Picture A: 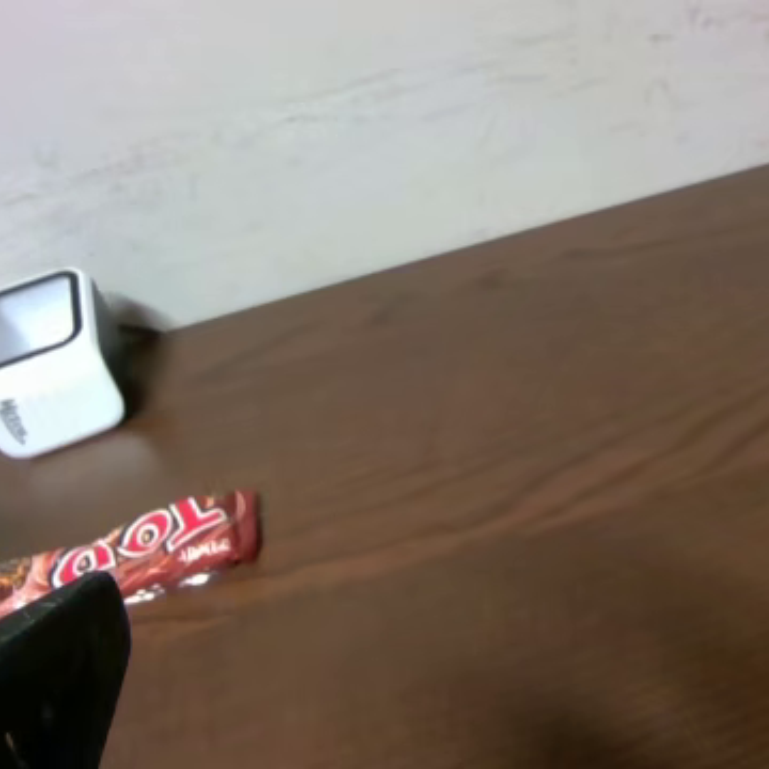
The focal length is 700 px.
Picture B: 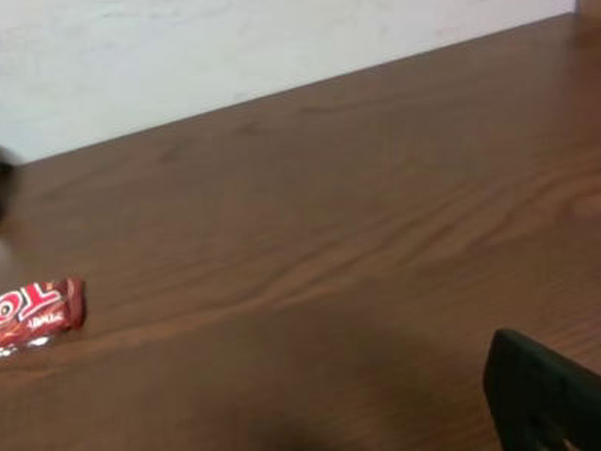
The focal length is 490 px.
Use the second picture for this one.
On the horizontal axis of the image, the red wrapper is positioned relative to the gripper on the left.
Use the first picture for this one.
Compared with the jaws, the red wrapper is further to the left in the image.
